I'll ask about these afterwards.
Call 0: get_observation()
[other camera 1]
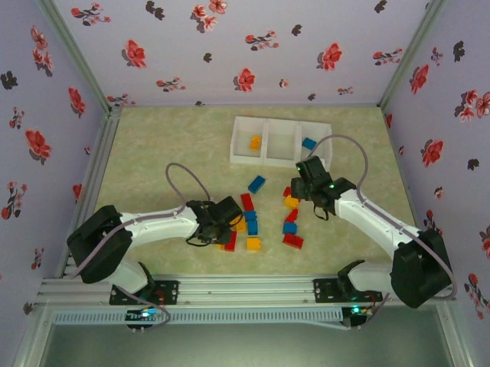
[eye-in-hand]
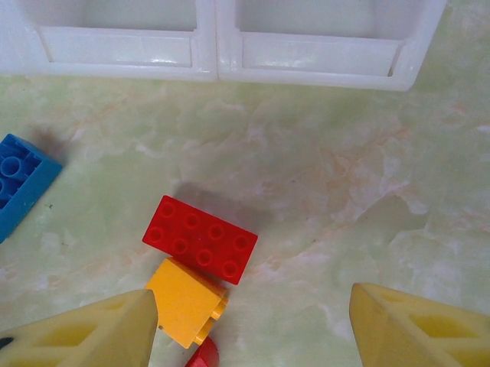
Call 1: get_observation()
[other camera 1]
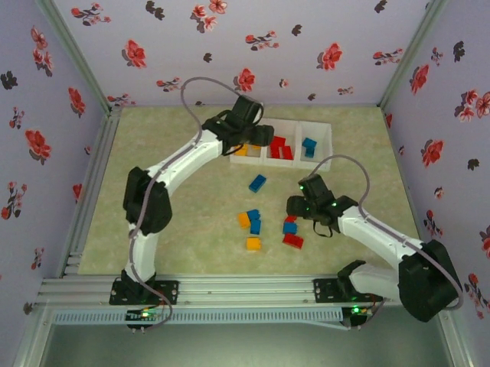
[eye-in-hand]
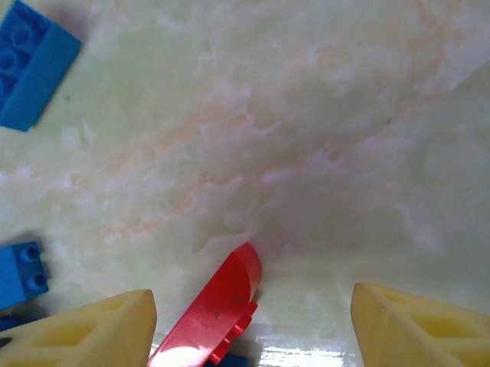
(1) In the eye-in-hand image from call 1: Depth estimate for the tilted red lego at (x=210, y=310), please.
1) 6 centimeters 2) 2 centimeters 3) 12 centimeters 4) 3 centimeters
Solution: 3) 12 centimeters
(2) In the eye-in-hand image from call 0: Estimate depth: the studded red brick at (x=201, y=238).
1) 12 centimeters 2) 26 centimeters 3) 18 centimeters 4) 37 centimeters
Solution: 3) 18 centimeters
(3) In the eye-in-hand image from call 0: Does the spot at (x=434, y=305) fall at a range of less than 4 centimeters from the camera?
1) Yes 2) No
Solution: 2) No
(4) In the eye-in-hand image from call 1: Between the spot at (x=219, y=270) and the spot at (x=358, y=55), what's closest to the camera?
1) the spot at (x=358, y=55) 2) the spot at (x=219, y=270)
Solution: 2) the spot at (x=219, y=270)
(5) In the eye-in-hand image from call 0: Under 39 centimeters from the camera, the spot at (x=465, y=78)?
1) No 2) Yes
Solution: 2) Yes
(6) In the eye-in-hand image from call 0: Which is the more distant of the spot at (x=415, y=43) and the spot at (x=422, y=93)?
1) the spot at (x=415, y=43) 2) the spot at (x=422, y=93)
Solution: 2) the spot at (x=422, y=93)
